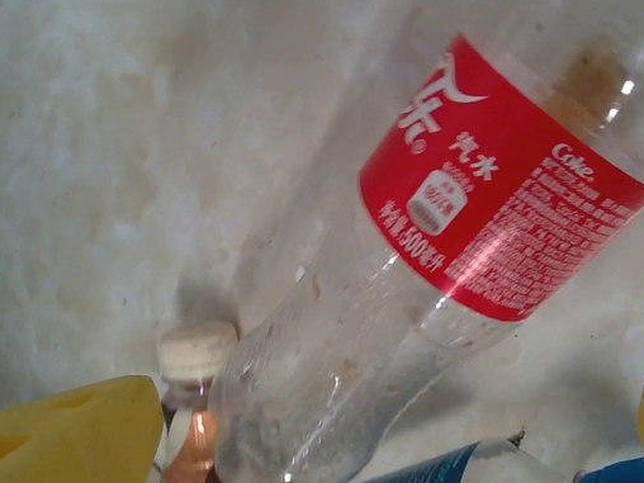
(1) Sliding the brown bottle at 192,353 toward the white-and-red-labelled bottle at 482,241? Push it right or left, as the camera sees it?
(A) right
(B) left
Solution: (A) right
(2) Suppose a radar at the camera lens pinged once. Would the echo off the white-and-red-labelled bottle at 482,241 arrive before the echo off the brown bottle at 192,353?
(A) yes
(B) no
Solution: (A) yes
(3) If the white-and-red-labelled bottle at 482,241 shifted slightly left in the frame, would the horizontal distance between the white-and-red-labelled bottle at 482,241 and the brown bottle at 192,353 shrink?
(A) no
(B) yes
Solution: (B) yes
